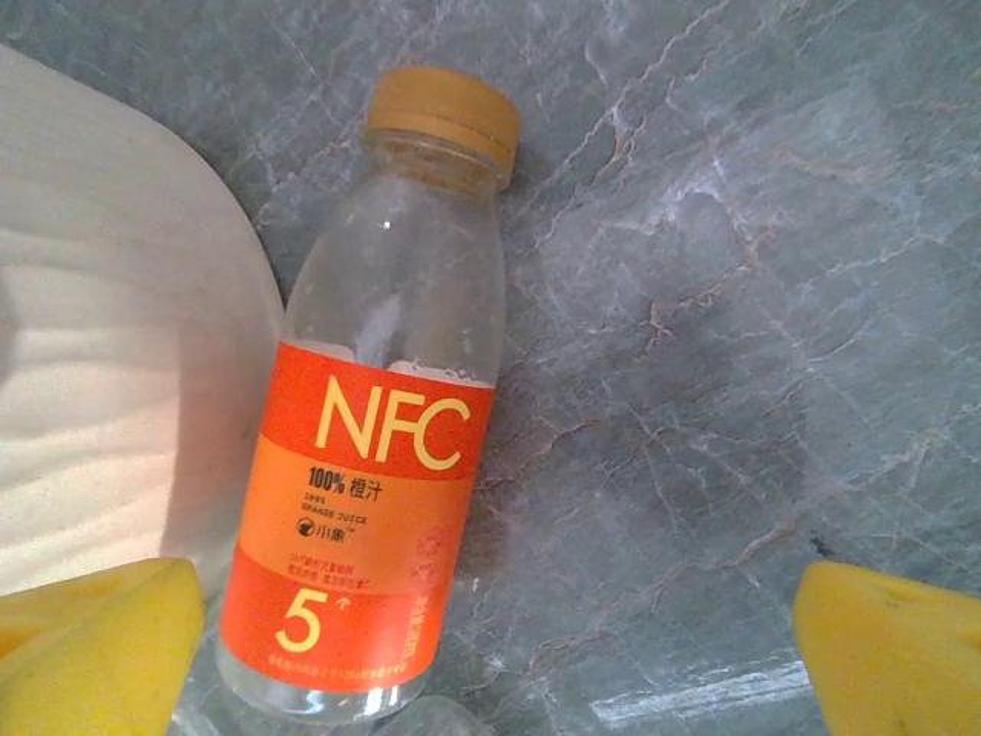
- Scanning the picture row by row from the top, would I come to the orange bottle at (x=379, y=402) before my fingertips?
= yes
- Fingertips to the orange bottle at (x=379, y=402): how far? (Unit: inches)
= 2
